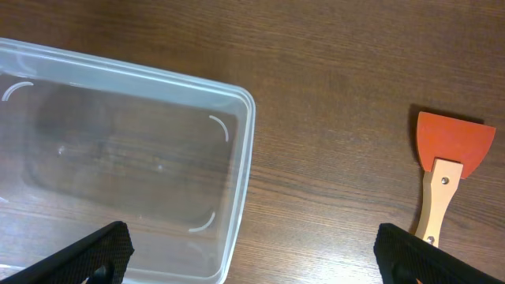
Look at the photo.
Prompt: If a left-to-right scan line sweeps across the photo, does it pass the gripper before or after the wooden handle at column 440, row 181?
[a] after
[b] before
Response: b

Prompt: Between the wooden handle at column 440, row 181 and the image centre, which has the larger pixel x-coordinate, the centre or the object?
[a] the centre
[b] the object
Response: b

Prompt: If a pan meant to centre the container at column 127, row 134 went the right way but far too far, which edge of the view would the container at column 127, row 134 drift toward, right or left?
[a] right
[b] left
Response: a

